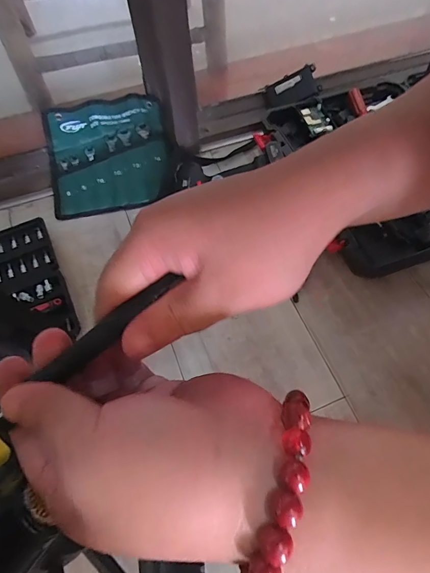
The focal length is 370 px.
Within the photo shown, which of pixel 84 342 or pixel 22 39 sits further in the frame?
pixel 22 39

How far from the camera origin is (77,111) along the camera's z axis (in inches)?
24.87

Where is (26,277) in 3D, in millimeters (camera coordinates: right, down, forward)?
(-297, -14, 593)

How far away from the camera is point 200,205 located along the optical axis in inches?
6.09

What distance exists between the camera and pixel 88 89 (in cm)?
85.5

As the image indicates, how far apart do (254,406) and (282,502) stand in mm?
38

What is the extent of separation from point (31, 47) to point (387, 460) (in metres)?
1.158

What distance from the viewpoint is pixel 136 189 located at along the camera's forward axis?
0.681 metres

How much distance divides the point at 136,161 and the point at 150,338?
1.990 feet

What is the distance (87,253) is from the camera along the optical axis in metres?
0.630

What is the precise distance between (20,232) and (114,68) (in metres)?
0.454

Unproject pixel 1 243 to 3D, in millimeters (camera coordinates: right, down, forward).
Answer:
(-356, -73, 628)

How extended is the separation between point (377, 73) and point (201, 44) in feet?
1.339

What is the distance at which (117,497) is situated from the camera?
116 millimetres

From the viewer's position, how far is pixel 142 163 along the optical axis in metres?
0.698

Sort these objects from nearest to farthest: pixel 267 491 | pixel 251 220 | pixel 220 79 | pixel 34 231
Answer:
pixel 267 491
pixel 251 220
pixel 34 231
pixel 220 79

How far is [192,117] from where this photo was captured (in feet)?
2.534

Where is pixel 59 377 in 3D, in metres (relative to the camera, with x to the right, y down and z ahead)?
(-0.068, 0.040, 0.166)

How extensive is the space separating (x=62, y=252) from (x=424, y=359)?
23.41 inches

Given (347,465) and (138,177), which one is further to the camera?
(138,177)

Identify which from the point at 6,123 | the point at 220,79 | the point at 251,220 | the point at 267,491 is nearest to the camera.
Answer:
the point at 267,491

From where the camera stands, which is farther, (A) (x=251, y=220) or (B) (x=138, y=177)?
(B) (x=138, y=177)

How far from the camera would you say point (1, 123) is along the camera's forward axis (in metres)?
0.806
